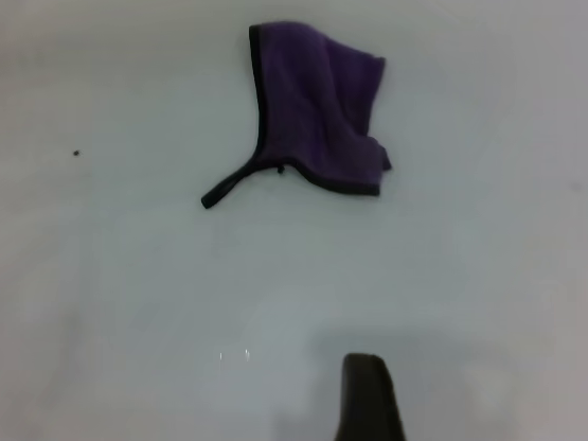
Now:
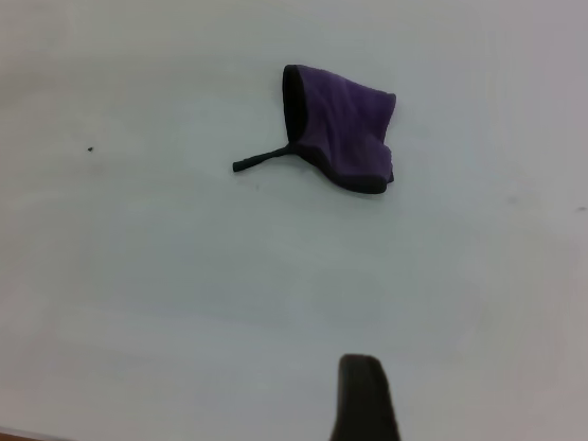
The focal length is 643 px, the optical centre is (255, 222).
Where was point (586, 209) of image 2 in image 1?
out of view
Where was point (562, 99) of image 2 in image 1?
out of view
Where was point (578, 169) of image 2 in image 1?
out of view
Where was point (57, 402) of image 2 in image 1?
out of view
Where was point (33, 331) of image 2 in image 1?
[43, 381]
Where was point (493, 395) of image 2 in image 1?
[533, 432]
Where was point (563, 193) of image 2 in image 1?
out of view
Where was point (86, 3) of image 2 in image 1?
out of view
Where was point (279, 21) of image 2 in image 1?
out of view
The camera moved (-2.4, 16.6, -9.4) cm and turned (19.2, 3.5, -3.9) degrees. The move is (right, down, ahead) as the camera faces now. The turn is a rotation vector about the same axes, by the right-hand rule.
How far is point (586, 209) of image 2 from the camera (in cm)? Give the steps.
Match in image 1: out of view, so can't triangulate
Depth by eye ≈ 55.2 cm
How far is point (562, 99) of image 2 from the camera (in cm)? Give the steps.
Match in image 1: out of view, so can't triangulate
Depth by eye ≈ 61.3 cm
